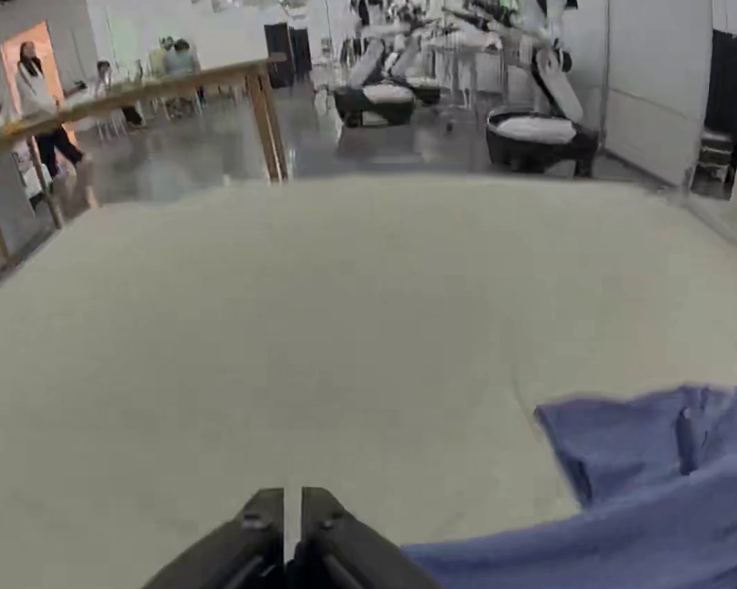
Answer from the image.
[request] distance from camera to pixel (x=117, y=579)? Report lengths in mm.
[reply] 202 millimeters
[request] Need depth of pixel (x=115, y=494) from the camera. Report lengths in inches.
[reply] 10.4 inches
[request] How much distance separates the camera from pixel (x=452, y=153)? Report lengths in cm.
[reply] 273.5 centimeters
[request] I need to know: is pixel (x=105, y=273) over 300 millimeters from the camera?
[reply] yep
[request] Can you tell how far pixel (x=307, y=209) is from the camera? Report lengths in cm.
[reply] 74.3 centimeters
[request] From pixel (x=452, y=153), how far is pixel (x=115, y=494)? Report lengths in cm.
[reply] 286.6 centimeters
